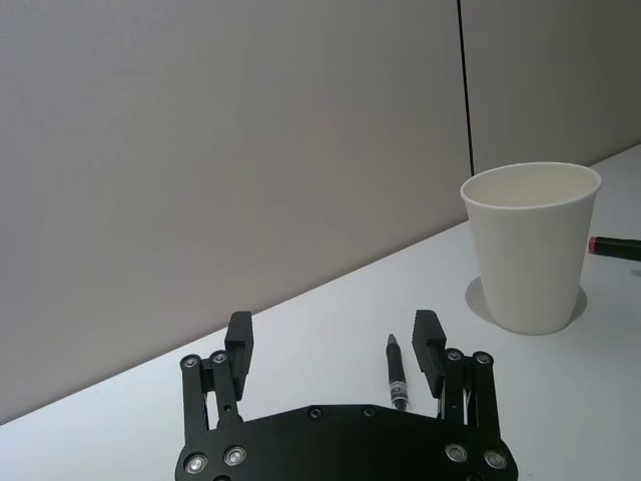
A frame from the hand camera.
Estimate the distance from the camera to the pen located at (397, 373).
28.4 centimeters.
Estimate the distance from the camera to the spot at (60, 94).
29.7 centimeters.
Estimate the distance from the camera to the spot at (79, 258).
33.9 centimeters.
